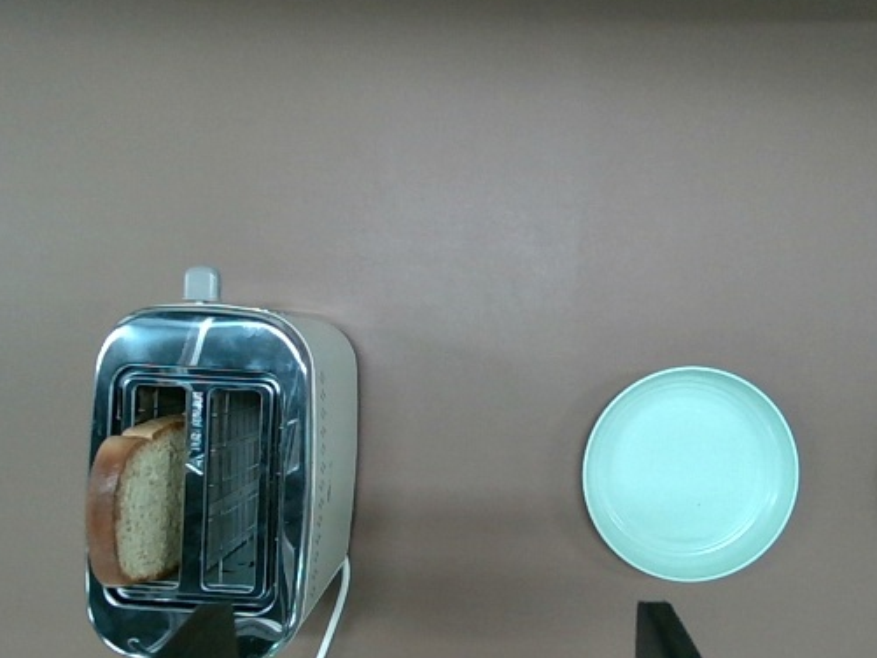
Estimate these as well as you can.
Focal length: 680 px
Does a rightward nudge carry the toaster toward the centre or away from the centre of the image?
toward the centre
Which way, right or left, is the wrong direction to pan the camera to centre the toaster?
right
